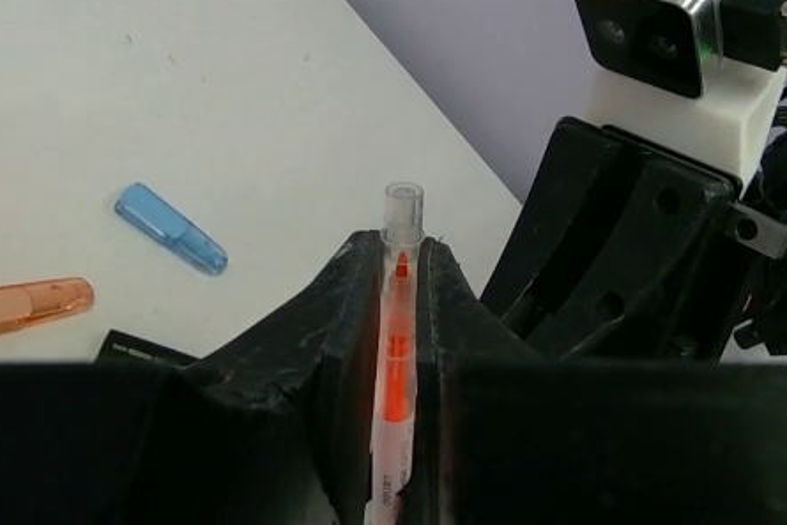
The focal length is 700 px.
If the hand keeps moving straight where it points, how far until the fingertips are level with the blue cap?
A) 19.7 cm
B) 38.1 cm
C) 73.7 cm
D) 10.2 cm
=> A
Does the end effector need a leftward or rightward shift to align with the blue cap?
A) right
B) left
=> B
